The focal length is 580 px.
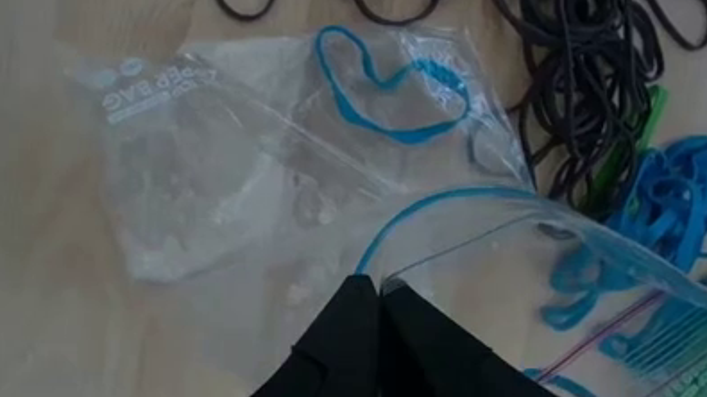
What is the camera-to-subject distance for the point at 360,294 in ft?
0.311

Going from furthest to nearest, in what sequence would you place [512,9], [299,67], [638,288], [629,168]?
[638,288] > [629,168] > [512,9] > [299,67]

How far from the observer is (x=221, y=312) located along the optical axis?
21.4 centimetres

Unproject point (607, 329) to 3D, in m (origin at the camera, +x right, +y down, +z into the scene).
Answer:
(0.126, 0.066, 0.297)

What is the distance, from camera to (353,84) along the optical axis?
9.07 inches

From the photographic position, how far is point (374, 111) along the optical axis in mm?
235

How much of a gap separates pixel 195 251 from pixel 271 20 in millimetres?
90

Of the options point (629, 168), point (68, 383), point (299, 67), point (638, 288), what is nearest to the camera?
point (68, 383)

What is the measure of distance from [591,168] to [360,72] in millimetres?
123

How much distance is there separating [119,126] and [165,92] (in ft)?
0.066

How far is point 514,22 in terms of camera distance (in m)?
0.255

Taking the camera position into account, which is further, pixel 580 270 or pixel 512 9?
pixel 580 270

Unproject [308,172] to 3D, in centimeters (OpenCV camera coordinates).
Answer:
(-1.8, -1.0, 22.5)

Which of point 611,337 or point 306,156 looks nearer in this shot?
point 306,156

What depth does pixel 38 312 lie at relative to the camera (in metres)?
0.187

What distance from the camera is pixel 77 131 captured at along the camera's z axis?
0.189 metres

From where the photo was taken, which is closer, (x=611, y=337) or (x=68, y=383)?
(x=68, y=383)

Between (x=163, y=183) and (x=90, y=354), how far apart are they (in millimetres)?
65

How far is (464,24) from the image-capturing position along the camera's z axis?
9.86 inches

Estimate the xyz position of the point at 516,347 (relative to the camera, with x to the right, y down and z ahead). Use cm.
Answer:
(7.5, 7.0, 27.4)

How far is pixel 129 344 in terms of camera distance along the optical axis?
0.656ft

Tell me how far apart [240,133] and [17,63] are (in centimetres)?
7.7

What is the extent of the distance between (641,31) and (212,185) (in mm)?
220
